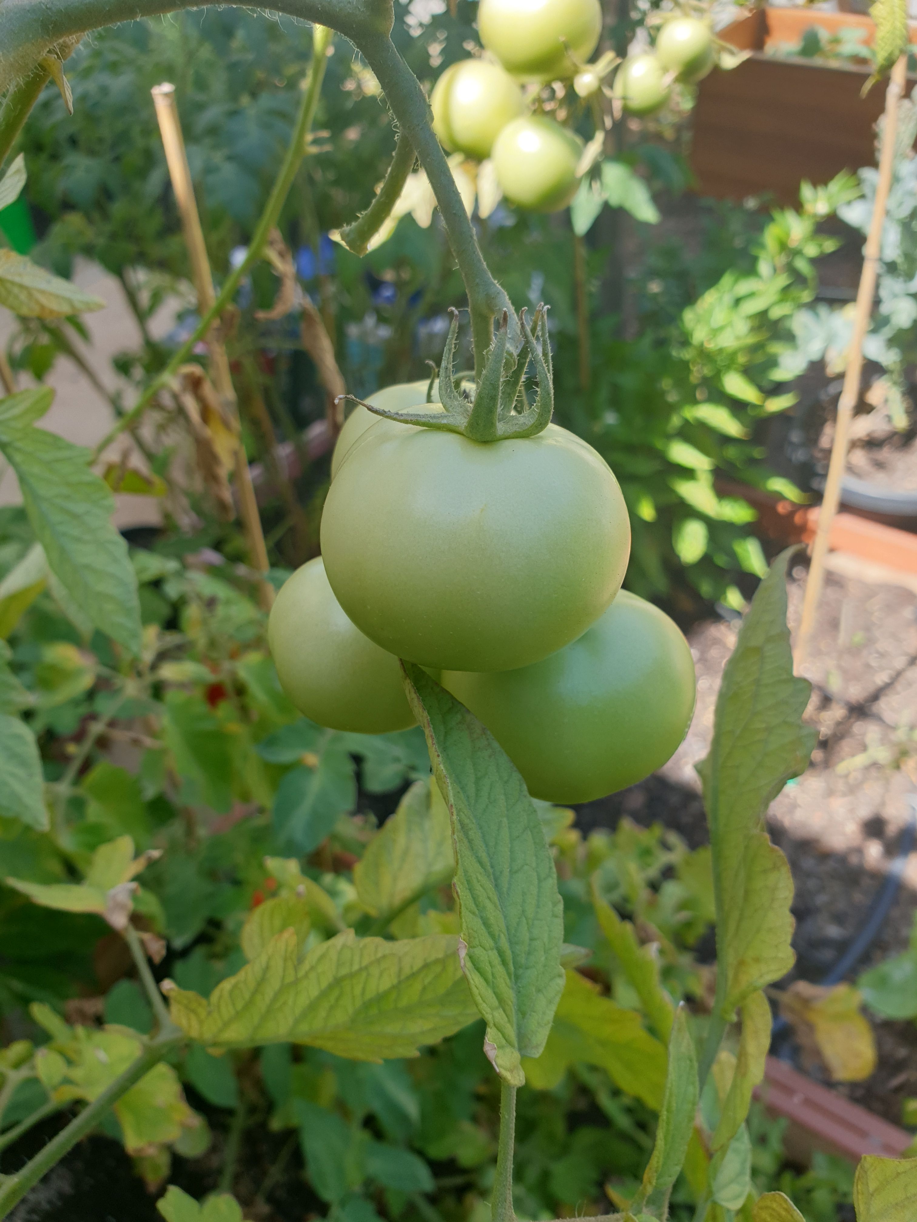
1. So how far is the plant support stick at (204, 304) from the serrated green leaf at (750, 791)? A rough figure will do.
Roughly 0.43 m in a straight line.
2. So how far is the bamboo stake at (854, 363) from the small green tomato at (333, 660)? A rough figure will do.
Roughly 0.72 m in a straight line.
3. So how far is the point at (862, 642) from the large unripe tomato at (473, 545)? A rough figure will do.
Roughly 1.10 m in a straight line.
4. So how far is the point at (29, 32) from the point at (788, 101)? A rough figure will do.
Roughly 1.22 m in a straight line.
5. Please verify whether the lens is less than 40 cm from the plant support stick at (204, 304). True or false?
false
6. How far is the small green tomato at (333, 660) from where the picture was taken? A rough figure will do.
0.34 m, roughly.
